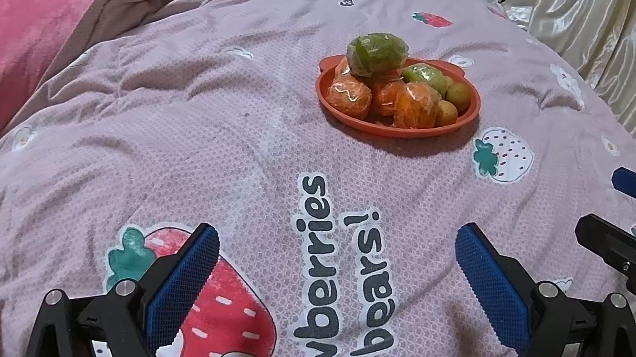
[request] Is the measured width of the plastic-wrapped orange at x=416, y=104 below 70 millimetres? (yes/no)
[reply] Yes.
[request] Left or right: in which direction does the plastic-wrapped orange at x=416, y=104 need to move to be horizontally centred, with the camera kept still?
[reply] left
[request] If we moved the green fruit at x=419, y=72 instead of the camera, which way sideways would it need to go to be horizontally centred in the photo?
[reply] left
